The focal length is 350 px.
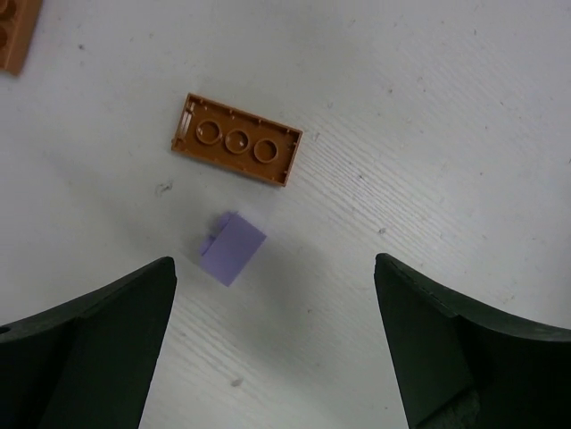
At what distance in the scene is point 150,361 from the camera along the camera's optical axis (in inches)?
4.71

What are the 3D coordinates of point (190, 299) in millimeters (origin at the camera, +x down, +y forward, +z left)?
(47, 201, 56)

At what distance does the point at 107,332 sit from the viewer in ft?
0.301

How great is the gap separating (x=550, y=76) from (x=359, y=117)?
124mm

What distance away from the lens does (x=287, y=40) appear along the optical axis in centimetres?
19.8

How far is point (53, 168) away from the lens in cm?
19.0

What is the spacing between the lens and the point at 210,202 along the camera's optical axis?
199mm

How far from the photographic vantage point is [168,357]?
0.202 m

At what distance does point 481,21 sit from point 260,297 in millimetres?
210

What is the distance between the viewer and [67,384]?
0.075 meters

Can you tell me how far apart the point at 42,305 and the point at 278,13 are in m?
0.210

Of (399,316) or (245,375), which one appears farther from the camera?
(245,375)

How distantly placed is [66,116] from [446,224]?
0.226 m

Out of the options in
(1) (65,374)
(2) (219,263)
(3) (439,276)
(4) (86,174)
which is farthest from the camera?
(3) (439,276)

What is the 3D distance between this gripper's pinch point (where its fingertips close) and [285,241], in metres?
0.056

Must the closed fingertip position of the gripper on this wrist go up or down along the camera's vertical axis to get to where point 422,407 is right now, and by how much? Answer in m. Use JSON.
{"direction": "down", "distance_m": 0.034}

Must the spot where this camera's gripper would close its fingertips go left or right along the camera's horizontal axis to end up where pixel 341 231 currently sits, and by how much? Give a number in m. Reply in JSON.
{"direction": "right", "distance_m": 0.037}

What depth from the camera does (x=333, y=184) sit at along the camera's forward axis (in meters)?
0.205

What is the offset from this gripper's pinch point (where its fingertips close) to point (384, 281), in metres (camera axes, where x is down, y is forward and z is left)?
(0.005, -0.018, -0.042)

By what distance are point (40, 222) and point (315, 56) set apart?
7.04 inches

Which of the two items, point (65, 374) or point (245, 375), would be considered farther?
point (245, 375)

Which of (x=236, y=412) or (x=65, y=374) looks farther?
(x=236, y=412)

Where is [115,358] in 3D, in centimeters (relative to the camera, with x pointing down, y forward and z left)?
(3.9, 9.6, 4.7)

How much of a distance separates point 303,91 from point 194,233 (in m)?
0.102

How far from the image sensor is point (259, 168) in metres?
0.193

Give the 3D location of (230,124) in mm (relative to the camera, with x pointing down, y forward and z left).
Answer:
(-50, 190, 31)

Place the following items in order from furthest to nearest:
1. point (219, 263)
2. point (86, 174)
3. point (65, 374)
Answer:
point (86, 174) > point (219, 263) > point (65, 374)
